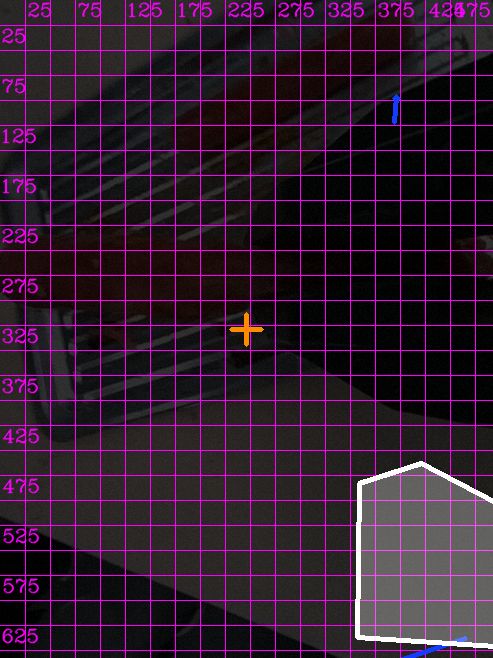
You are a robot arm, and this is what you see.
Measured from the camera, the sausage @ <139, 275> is 9.2 centimeters away.
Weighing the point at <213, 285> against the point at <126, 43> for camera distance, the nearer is the point at <213, 285>.
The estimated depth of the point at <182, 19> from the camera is 21.5 centimeters.
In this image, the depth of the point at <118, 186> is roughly 22.3 centimeters.
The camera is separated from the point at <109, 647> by 35.4 centimeters.
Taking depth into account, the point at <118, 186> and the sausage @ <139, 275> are 14.5 centimeters apart.
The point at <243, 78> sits 19.7 centimeters from the camera.
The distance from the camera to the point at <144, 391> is 21.5 centimeters.
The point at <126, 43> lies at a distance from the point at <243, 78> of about 6.7 centimeters.
